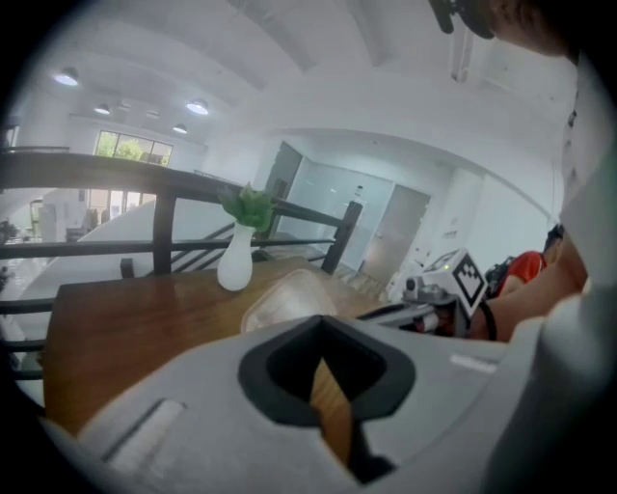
- Depth difference? the spot at <344, 147> vs. the white vase @ <236, 265>. A rough figure will do.
- Around 324 centimeters.
- Who's closer to the camera, the spot at <365, 170> or the spot at <378, 291>?
- The spot at <378, 291>.
- distance camera the spot at <306, 124>
A rough figure will do.
- Around 197 centimeters.
- Please give distance of the spot at <306, 124> from the spot at <378, 291>. A rough figure will do.
- Around 352 centimeters.
